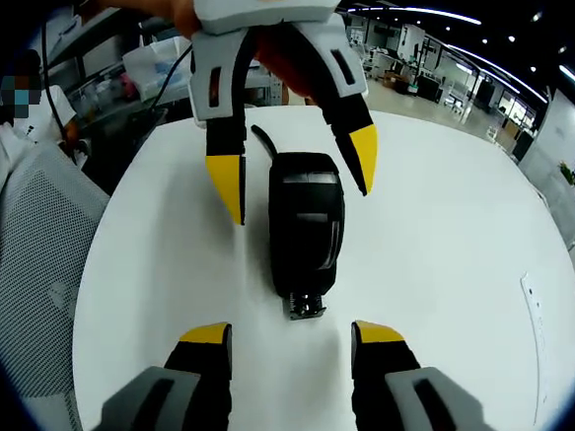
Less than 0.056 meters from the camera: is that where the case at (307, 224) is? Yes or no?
no
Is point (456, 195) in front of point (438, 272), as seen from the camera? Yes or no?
no
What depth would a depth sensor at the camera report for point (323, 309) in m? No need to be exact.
0.13 meters
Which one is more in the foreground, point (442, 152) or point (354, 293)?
point (354, 293)
